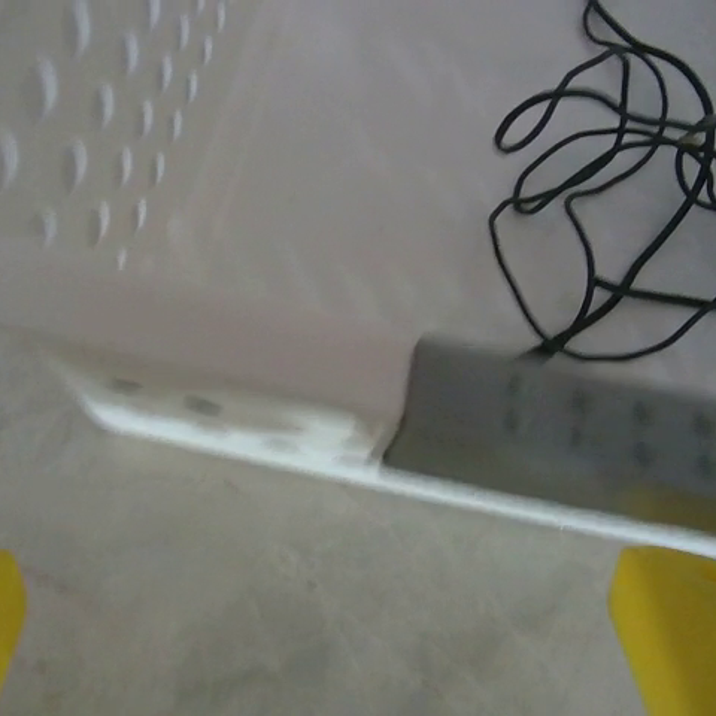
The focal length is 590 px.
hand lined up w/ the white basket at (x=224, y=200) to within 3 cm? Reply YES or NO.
NO

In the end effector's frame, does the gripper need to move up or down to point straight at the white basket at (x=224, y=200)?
up

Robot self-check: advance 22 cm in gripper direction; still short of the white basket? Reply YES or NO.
NO

